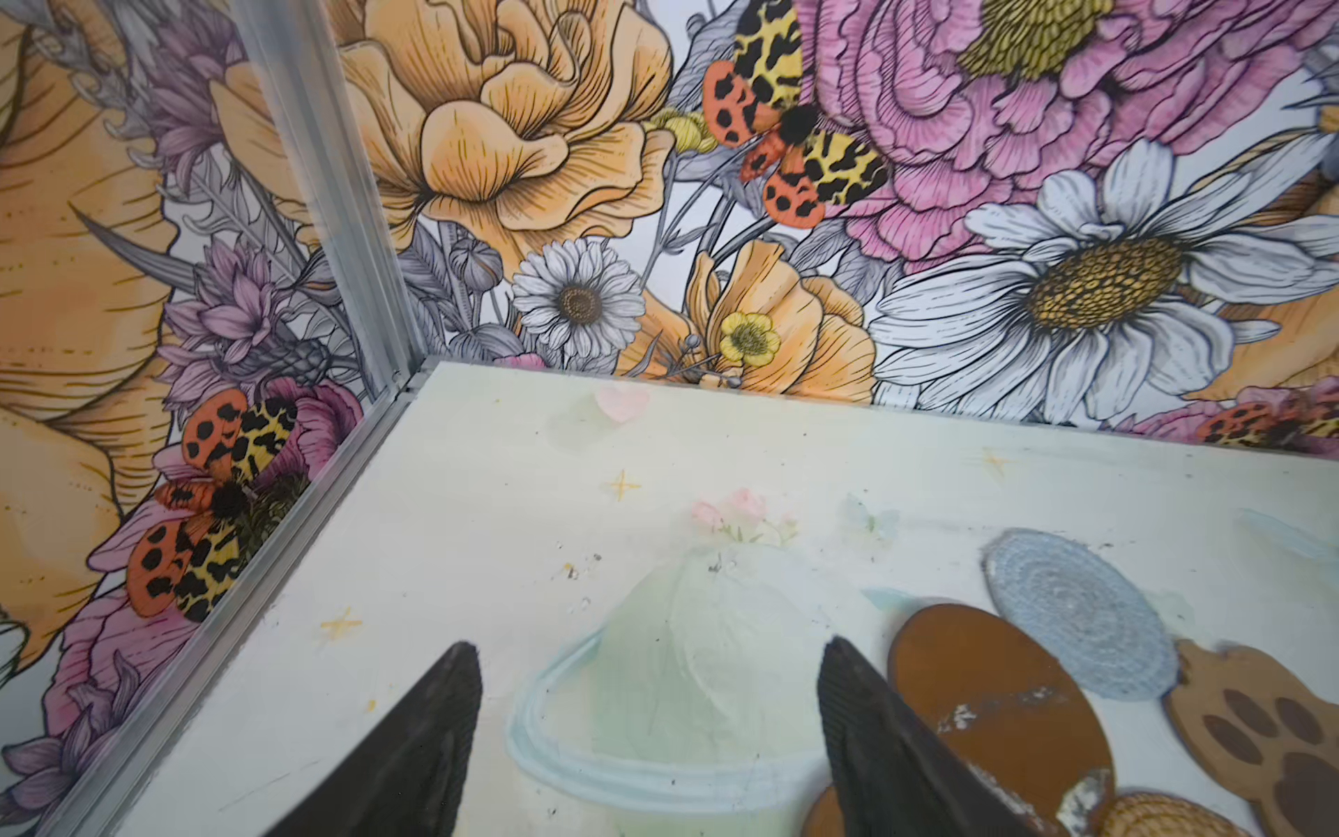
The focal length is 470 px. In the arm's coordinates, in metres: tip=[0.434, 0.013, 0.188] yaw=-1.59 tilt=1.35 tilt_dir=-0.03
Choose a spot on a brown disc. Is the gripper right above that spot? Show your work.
Brown disc: pixel (999, 718)
Spot straight below the gripper: below the picture
Gap right in the picture ≈ 0.201 m
Gap up in the picture ≈ 0.054 m
Picture right, in the arm's axes = (cos(yaw), sin(yaw)) = (cos(-1.59), sin(-1.59)) = (-0.019, -1.000)
Picture up, in the arm's axes = (-sin(yaw), cos(yaw)) = (1.000, -0.019)
Move = gap right × picture right + gap up × picture up = 0.201 × (-0.019, -1.000) + 0.054 × (1.000, -0.019) = (0.050, -0.202) m
Goal = tip + move = (0.434, 0.013) + (0.050, -0.202) = (0.484, -0.189) m
Distance to move = √(0.050² + (-0.202)²) = 0.208 m
Lined up (within 0.02 m)? 0.208 ≥ 0.02, so no
